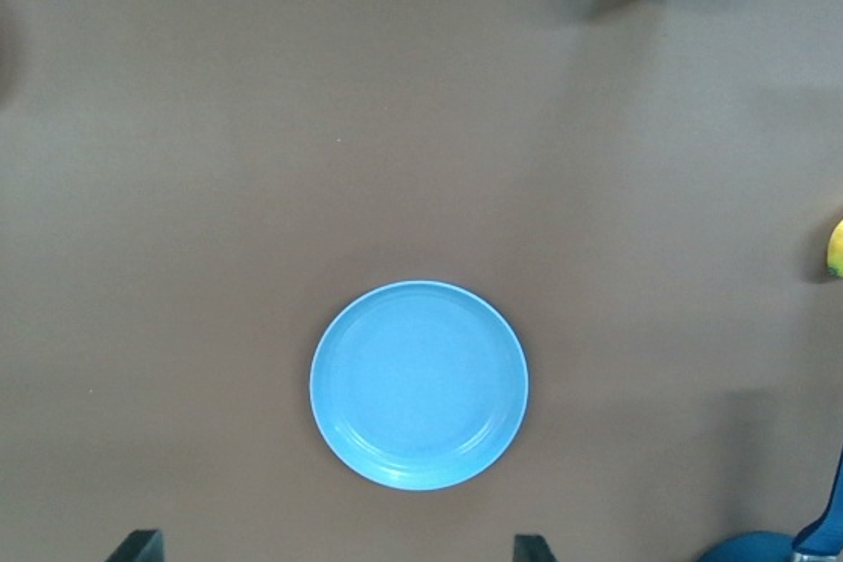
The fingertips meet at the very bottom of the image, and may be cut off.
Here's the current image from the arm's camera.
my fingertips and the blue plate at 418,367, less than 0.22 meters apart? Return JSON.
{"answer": false}
